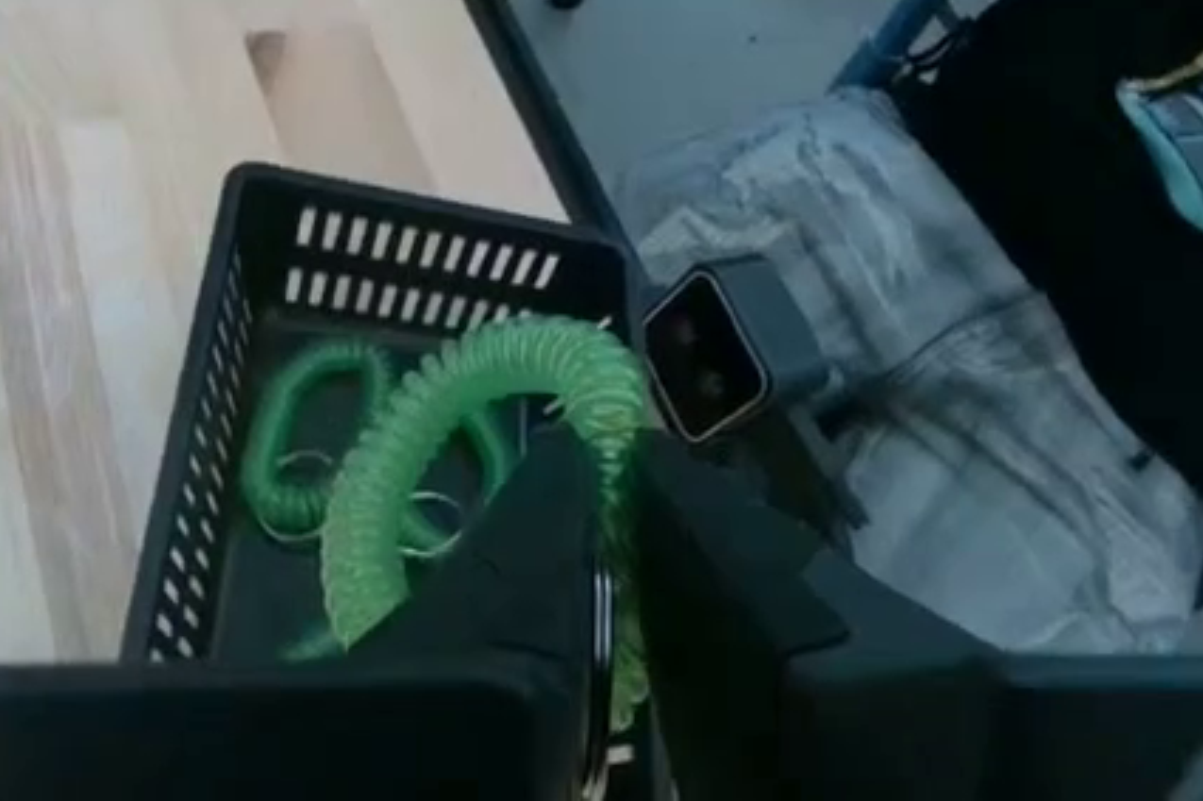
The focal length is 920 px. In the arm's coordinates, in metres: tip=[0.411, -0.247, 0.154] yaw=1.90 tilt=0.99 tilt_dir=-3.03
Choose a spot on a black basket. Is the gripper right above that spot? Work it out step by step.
Black basket: pixel (346, 258)
Spot straight below the gripper: (368, 704)
Error right in the image ≈ -0.022 m
Error up in the image ≈ 0.108 m
Image right, in the arm's axes = (cos(yaw), sin(yaw)) = (cos(1.90), sin(1.90)) = (-0.323, 0.946)
Image up, in the arm's axes = (-sin(yaw), cos(yaw)) = (-0.946, -0.323)
Move = error right × image right + error up × image up = -0.022 × (-0.323, 0.946) + 0.108 × (-0.946, -0.323) = (-0.095, -0.056) m
Goal = tip + move = (0.411, -0.247) + (-0.095, -0.056) = (0.316, -0.303) m
Distance to move = √((-0.095)² + (-0.056)²) = 0.110 m
Lined up (within 0.02 m)? 0.110 ≥ 0.02, so no
